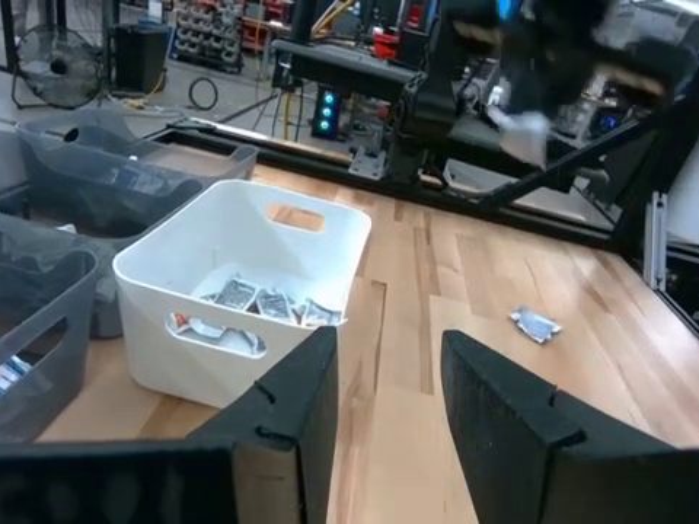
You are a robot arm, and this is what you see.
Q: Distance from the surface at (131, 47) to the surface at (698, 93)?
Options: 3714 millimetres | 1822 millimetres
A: 3714 millimetres
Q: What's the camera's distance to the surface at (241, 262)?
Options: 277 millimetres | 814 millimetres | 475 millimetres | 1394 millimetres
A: 475 millimetres
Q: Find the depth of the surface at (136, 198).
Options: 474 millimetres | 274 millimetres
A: 474 millimetres
